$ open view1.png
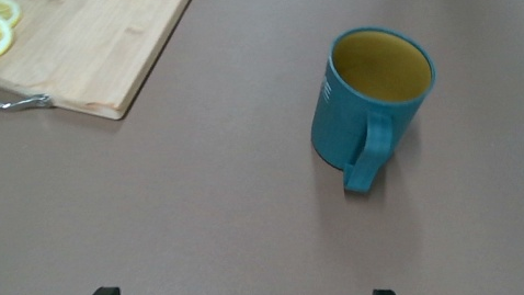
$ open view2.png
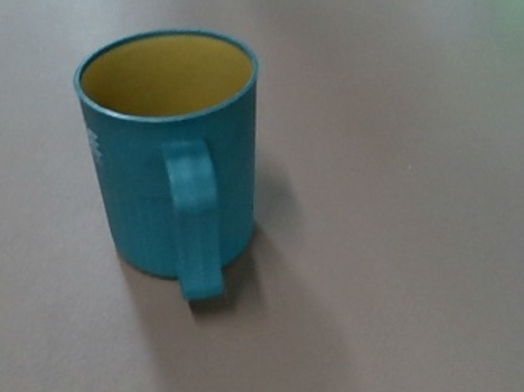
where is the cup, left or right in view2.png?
left
